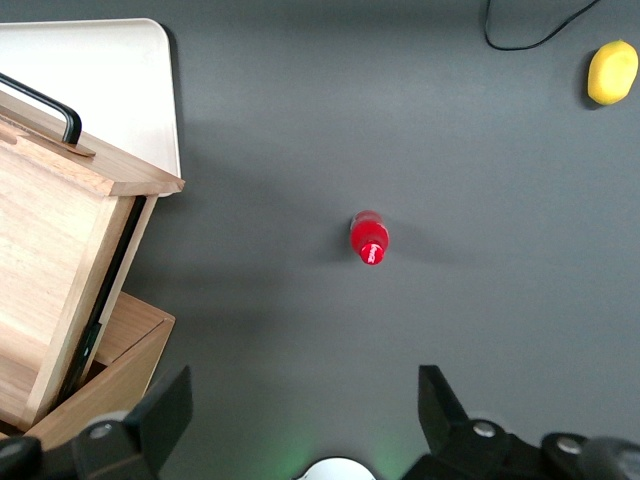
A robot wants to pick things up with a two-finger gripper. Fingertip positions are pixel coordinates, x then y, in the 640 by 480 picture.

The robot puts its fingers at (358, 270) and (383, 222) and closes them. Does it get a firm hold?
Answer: Yes

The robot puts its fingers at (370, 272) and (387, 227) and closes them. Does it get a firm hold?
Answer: Yes

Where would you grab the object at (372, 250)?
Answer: [[349, 249], [391, 237]]

